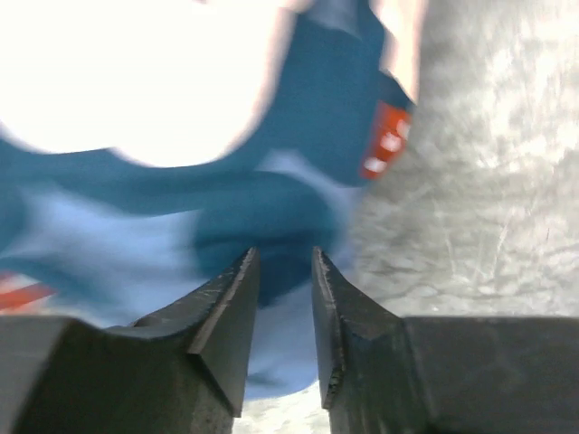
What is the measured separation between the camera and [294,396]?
0.897 ft

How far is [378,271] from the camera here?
0.863ft

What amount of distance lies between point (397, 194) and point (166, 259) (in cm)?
17.5

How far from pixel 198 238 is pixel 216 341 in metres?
0.083

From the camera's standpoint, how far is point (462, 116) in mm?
254

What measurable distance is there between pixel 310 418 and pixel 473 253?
172 millimetres

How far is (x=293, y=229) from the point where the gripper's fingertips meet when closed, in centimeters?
1.5

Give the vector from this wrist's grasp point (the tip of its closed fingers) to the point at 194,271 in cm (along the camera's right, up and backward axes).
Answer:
(-4.0, -0.6, -0.6)

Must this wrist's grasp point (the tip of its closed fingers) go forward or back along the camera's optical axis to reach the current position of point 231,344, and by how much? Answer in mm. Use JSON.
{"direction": "back", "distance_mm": 59}

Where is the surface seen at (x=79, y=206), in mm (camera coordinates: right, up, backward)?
(-88, 3, -143)

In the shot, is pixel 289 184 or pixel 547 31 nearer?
pixel 289 184

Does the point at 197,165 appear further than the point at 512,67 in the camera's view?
No

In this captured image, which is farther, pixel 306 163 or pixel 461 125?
pixel 461 125

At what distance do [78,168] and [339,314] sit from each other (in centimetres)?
12.0

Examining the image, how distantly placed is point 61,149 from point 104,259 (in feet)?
0.157

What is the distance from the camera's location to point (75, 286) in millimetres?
153

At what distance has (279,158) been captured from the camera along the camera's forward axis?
14.7 centimetres

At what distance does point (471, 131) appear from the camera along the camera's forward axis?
0.824ft

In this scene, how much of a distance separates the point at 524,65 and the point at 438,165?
0.293 ft

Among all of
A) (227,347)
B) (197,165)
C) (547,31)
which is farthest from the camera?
(547,31)

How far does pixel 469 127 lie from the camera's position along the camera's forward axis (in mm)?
252

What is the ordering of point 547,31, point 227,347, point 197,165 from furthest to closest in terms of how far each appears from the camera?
1. point 547,31
2. point 197,165
3. point 227,347

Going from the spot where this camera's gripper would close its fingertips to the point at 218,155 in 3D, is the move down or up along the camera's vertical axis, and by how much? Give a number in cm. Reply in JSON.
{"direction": "up", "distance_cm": 4.3}

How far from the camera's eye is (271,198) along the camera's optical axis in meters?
0.150

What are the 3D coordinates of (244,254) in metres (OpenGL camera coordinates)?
(-0.020, -0.015, -0.139)

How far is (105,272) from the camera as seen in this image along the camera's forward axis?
0.500ft

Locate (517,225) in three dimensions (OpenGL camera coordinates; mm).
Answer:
(149, -7, -238)
